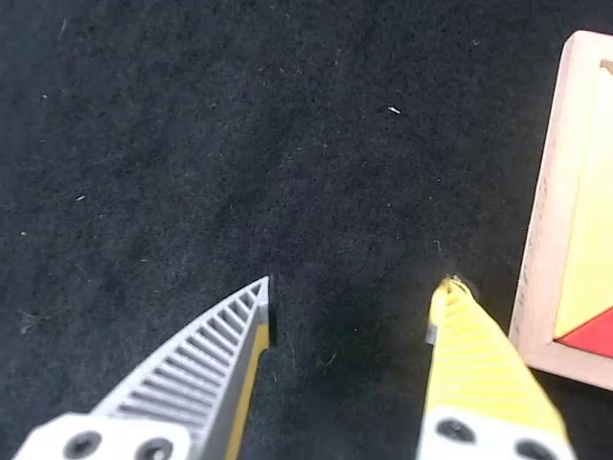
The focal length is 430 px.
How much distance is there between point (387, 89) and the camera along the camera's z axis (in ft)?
0.535

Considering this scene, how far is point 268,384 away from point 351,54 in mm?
124

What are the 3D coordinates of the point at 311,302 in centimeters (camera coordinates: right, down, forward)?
(0.5, 2.7, 14.9)

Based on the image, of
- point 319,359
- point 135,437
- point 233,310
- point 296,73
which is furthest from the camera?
point 296,73

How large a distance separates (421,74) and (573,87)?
0.051 meters

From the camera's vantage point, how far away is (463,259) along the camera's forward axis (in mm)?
148

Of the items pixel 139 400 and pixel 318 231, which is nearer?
pixel 139 400

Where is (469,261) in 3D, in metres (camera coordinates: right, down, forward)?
(0.059, 0.012, 0.148)

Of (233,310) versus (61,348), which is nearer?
(233,310)

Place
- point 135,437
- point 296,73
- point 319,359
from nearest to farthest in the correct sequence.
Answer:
1. point 135,437
2. point 319,359
3. point 296,73

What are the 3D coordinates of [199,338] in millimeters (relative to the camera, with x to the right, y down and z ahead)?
(-22, 26, 98)

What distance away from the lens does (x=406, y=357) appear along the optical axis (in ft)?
0.468

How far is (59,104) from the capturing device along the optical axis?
172 mm

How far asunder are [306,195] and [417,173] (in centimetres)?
4.0

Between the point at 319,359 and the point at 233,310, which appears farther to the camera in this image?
the point at 319,359

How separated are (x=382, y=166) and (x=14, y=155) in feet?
0.460

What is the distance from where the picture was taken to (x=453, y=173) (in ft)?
0.506

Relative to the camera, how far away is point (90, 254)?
0.158 metres

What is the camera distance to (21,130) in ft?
0.559

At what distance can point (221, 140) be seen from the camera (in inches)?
6.44

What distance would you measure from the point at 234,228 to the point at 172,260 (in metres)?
0.024

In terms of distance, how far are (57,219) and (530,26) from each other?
7.50 inches

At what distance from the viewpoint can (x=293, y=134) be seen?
162mm
